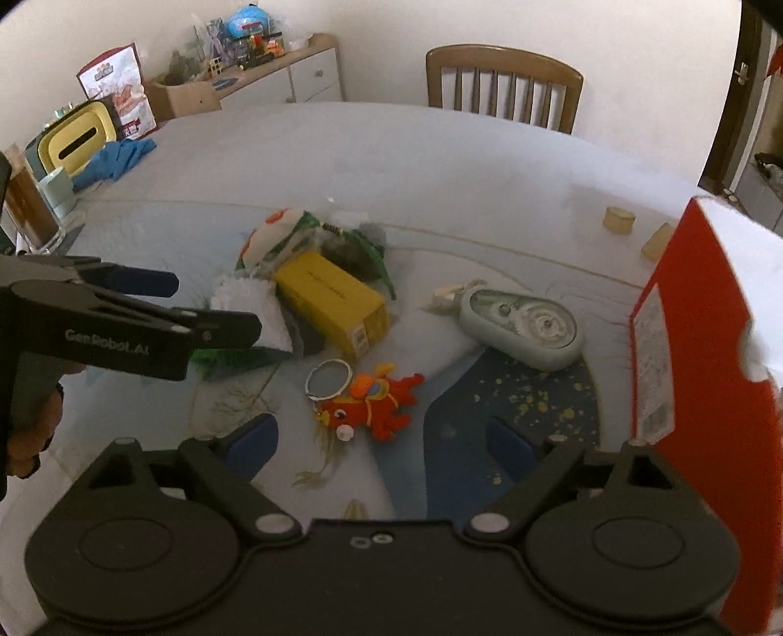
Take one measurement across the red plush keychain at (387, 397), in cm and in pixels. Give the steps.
True size: about 5.6 cm
Edge pixels: (335, 432), (422, 376)
Size in pixels = sqrt((422 - 335)^2 + (432 - 376)^2) = 103 px
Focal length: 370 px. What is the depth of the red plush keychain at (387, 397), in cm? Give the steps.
Depth = focal length * true size / size in pixels = 370 * 5.6 / 103 = 20.1 cm
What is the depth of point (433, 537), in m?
0.05
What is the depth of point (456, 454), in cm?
17.9
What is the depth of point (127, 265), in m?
0.30
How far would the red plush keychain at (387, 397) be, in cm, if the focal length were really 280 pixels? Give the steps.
Depth = focal length * true size / size in pixels = 280 * 5.6 / 103 = 15.2 cm
